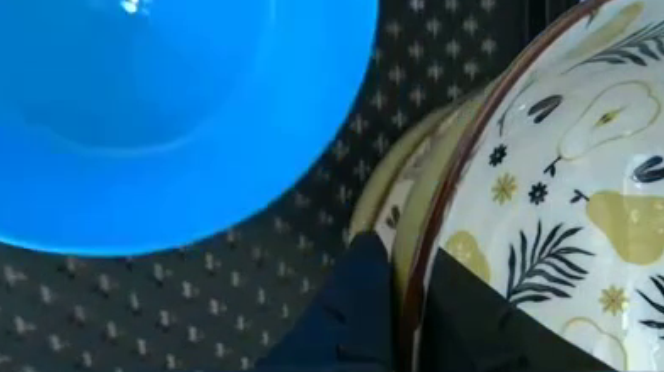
Query: Is the spot at (292, 298) nearer the camera than the spot at (295, 158), or is it the reverse?
Result: The spot at (295, 158) is in front.
Query: What is the depth value of the spot at (31, 2)?
Result: Roughly 0.146 metres from the viewpoint.
Query: Which is nearer to the camera, would you say: the spot at (9, 213) or the spot at (31, 124)?
Result: Pretty sure it's the spot at (9, 213).
Query: Depth reading at the spot at (73, 34)?
Result: 0.152 metres, roughly.
Query: Need depth of the spot at (549, 300) from the camera.
Result: The depth is 0.143 metres.
Query: Judging from the image, how far is the spot at (73, 34) from the spot at (9, 213)?
Result: Close to 0.058 metres.
